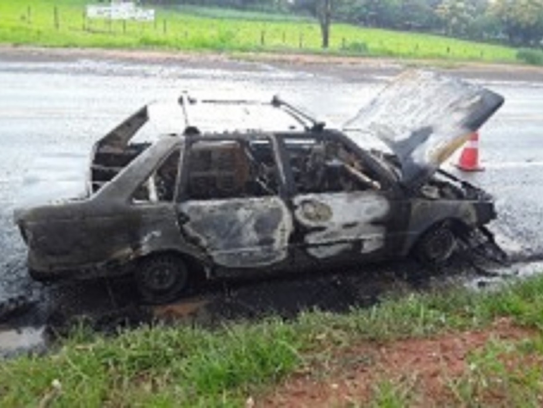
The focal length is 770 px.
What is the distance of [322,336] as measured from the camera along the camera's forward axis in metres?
4.94

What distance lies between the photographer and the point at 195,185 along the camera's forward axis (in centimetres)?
625

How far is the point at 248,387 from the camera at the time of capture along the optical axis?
429cm

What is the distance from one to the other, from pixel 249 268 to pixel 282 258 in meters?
0.30

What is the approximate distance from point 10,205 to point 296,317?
390 centimetres

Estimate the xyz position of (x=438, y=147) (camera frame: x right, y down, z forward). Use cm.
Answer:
(145, -49, 666)

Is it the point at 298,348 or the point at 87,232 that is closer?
the point at 298,348

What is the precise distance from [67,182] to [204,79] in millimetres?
11819

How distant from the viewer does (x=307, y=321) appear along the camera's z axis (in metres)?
5.16

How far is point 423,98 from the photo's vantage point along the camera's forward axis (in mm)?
7445

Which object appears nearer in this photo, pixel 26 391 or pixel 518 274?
pixel 26 391

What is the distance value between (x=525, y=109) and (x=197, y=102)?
11.7m

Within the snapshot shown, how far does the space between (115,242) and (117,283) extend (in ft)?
2.05

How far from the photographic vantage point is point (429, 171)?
6636 mm

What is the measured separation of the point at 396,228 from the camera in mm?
6823

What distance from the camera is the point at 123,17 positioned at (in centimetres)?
2849

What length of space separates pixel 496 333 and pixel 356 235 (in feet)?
6.07

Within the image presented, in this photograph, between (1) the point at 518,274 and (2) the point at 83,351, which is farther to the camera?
(1) the point at 518,274

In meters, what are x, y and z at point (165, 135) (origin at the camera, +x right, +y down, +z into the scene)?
(-0.85, -0.55, 6.13)

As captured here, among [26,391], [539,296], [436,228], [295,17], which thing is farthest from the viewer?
[295,17]

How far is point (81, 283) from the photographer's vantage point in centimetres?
646

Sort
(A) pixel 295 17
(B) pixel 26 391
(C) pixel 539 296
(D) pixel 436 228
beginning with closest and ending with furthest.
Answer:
(B) pixel 26 391
(C) pixel 539 296
(D) pixel 436 228
(A) pixel 295 17

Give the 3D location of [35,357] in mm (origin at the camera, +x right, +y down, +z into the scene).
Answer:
(-1478, 959, 4793)
